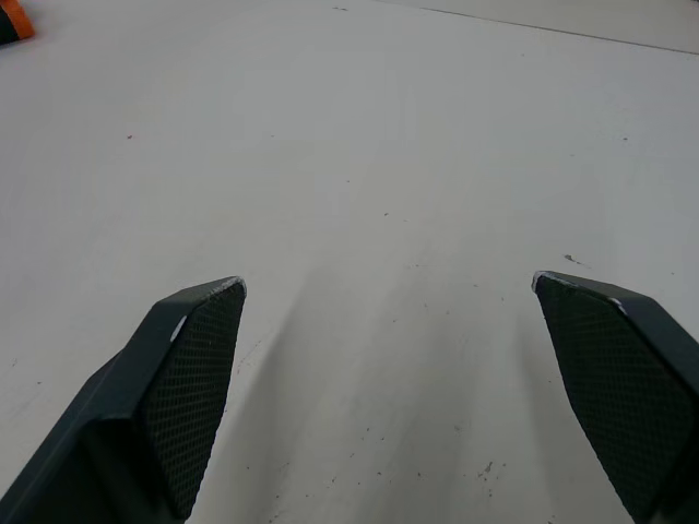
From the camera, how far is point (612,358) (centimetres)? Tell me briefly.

Along the camera's viewing axis, point (612,358) is 7.2 centimetres out.

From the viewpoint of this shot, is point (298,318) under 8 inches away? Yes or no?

yes

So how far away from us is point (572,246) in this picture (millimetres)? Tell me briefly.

From the viewpoint of this photo, point (572,246) is 140 millimetres away.

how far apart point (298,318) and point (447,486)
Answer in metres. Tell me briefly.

The vector from point (298,318) to point (447,486) has a length of 0.058 metres.

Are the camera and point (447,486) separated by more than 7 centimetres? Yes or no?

yes

